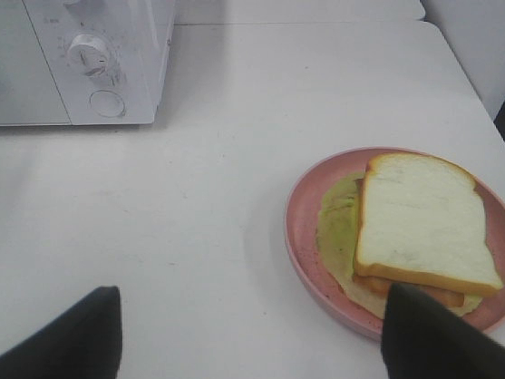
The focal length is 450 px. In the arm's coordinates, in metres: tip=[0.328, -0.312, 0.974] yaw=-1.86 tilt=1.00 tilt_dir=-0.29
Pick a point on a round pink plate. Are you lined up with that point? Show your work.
Round pink plate: at (302, 249)
Spot straight below the gripper: below the picture
Gap right in the picture ≈ 0.054 m
Gap up in the picture ≈ 0.164 m
Picture right, in the arm's axes = (cos(yaw), sin(yaw)) = (cos(-1.86), sin(-1.86)) = (-0.285, -0.958)
Picture up, in the arm's axes = (-sin(yaw), cos(yaw)) = (0.958, -0.285)
Move = gap right · picture right + gap up · picture up = 0.054 · (-0.285, -0.958) + 0.164 · (0.958, -0.285) = (0.142, -0.098) m
Goal = tip + move = (0.328, -0.312) + (0.142, -0.098) = (0.470, -0.410) m
Length of the move = √(0.142² + (-0.098)²) = 0.173 m
Lined up (within 0.02 m)? 0.173 ≥ 0.02, so no
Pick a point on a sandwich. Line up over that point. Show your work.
Sandwich: at (423, 227)
Spot straight below the gripper: below the picture
Gap right in the picture ≈ 0.149 m
Gap up in the picture ≈ 0.160 m
Picture right, in the arm's axes = (cos(yaw), sin(yaw)) = (cos(-1.86), sin(-1.86)) = (-0.285, -0.958)
Picture up, in the arm's axes = (-sin(yaw), cos(yaw)) = (0.958, -0.285)
Move = gap right · picture right + gap up · picture up = 0.149 · (-0.285, -0.958) + 0.160 · (0.958, -0.285) = (0.111, -0.188) m
Goal = tip + move = (0.328, -0.312) + (0.111, -0.188) = (0.439, -0.500) m
Length of the move = √(0.111² + (-0.188)²) = 0.218 m
Already lined up (within 0.02 m)? 0.218 ≥ 0.02, so no
